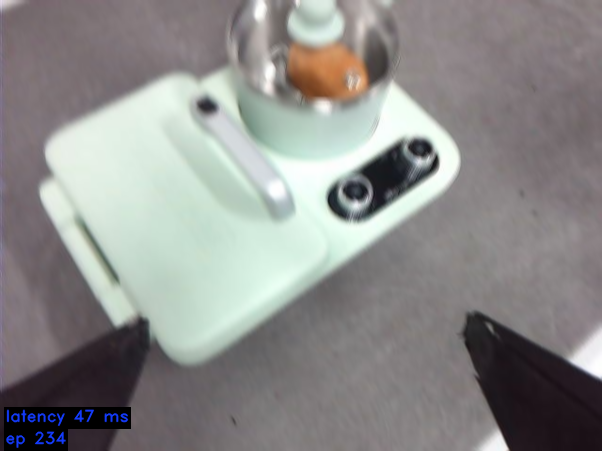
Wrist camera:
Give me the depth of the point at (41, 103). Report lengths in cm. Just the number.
52.3
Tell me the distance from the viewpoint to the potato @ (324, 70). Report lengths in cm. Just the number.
38.4
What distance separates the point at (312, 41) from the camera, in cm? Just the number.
36.3
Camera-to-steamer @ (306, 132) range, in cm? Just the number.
39.0
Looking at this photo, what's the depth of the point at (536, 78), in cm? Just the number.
56.8
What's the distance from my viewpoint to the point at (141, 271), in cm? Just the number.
35.5
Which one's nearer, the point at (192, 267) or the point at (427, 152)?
point at (192, 267)
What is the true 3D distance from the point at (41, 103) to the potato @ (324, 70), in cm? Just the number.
36.7
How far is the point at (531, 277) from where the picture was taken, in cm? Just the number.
46.0
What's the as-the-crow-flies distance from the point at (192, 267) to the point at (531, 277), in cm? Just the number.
35.2
